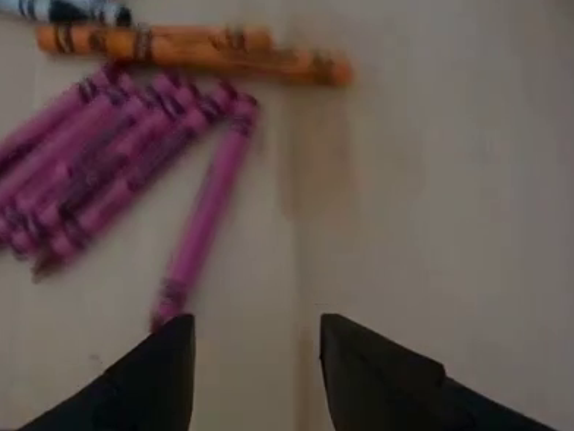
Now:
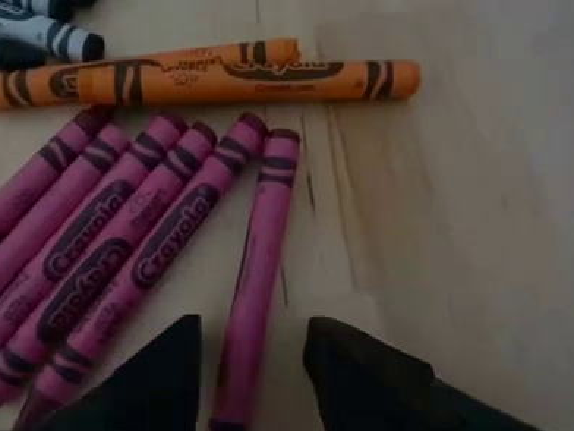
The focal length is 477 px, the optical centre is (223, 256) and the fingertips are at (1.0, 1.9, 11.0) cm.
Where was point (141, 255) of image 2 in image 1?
[136, 170]
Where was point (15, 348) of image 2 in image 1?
[41, 219]
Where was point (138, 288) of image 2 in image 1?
[130, 191]
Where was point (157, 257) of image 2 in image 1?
[146, 173]
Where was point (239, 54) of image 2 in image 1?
[224, 35]
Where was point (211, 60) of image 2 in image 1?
[203, 37]
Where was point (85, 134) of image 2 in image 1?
[108, 79]
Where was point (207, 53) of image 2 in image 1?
[201, 31]
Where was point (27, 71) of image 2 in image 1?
[73, 27]
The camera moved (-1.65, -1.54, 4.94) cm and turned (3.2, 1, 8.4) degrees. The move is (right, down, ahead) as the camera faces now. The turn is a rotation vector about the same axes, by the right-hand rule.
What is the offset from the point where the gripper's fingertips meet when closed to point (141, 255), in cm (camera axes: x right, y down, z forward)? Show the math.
In image 1: (136, 170)
Lens distortion: small
Corrected for the turn = (136, 170) rotated by (-3.2, -1, -8.4) degrees = (118, 211)
Parallax in y = 211 - 255 = -44 px
Pixels from centre = 211 - 256 = -45 px
Depth = (focal length · move down - pixels from centre · move ahead) / parallax = (477 · (-1.54) - (-45) · 4.94) / (-44) = (-734.58 - (-222.3)) / (-44) = -512.28 / (-44) = 11.6 cm
Right of the camera = (x - centre x) · depth / focal length = (141 - 223) · 11.6 / 477 = -2.0 cm
Down from the camera = (y - centre y) · depth / focal length = (255 - 256) · 11.6 / 477 = 0.0 cm
Offset = (right, down, depth) - fingertips = (-2.0, 0.0, 11.6) - (1.0, 1.9, 11.0) = (-3.0, -1.9, 0.6) cm
Is that point where the fingertips would close? maybe
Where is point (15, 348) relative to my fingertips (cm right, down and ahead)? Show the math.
In image 1: (41, 219)
Lens distortion: small
Corrected for the turn = (41, 219) rotated by (-3.2, -1, -8.4) degrees = (30, 273)
Parallax in y = 273 - 348 = -75 px
Pixels from centre = 273 - 256 = 17 px
Depth = (focal length · move down - pixels from centre · move ahead) / parallax = (477 · (-1.54) - 17 · 4.94) / (-75) = (-734.58 - 83.98) / (-75) = -818.56 / (-75) = 10.9 cm
Right of the camera = (x - centre x) · depth / focal length = (15 - 223) · 10.9 / 477 = -4.8 cm
Down from the camera = (y - centre y) · depth / focal length = (348 - 256) · 10.9 / 477 = 2.1 cm
Offset = (right, down, depth) - fingertips = (-4.8, 2.1, 10.9) - (1.0, 1.9, 11.0) = (-5.8, 0.2, -0.1) cm
Is that point where the fingertips would close? no
